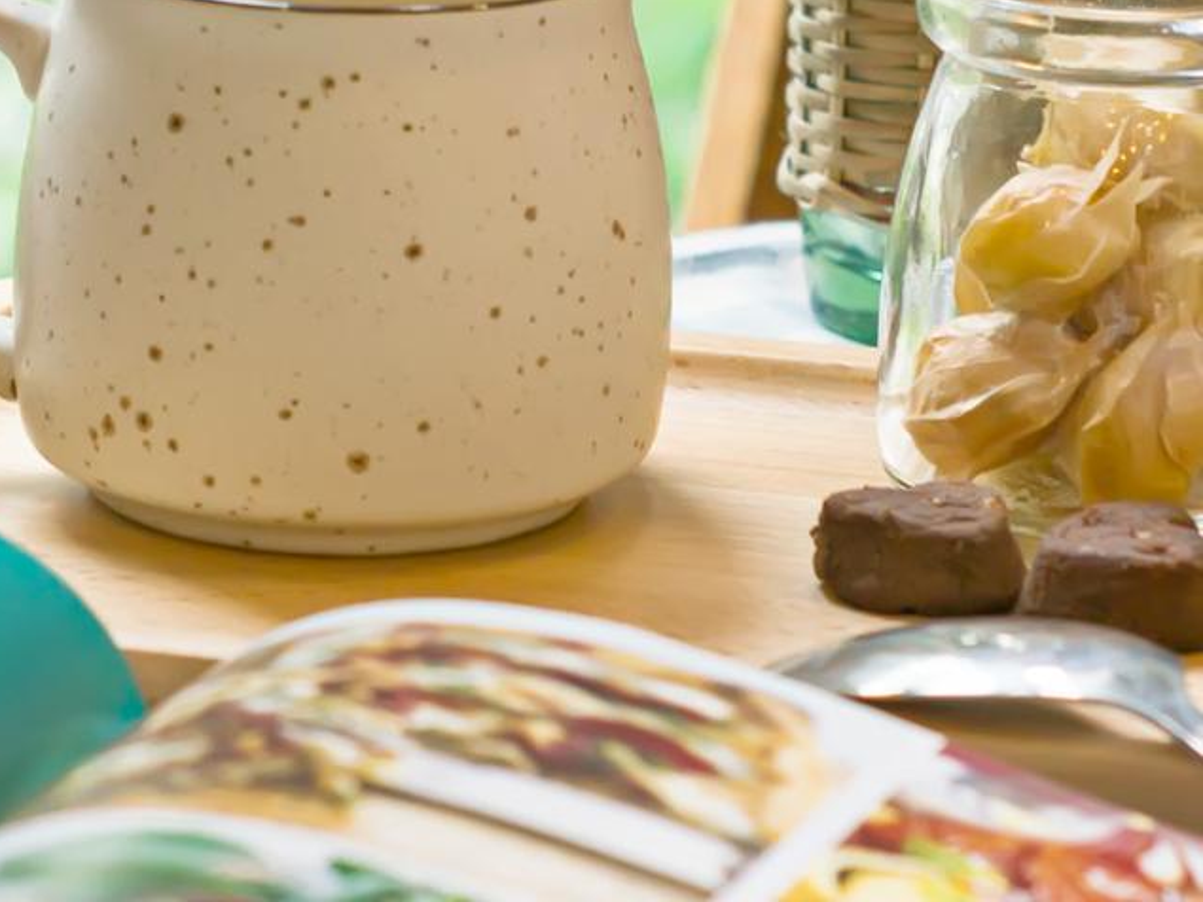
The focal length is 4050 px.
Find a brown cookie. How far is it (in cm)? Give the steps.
Pixel: (919, 550)
Edges: (813, 541), (1022, 559)
Apparent size = √((1022 − 813)² + (559 − 541)²) = 210 px
True size ≈ 3.2 cm
Distance from the camera = focal length × true size ÷ apparent size = 4050 × 3.2 ÷ 210 = 61.7 cm
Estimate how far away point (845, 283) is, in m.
0.812
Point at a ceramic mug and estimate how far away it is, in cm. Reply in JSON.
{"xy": [309, 215], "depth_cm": 61.4}
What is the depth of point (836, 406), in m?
0.728
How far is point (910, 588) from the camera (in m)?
0.621
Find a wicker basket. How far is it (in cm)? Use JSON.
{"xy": [879, 16], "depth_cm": 79.1}
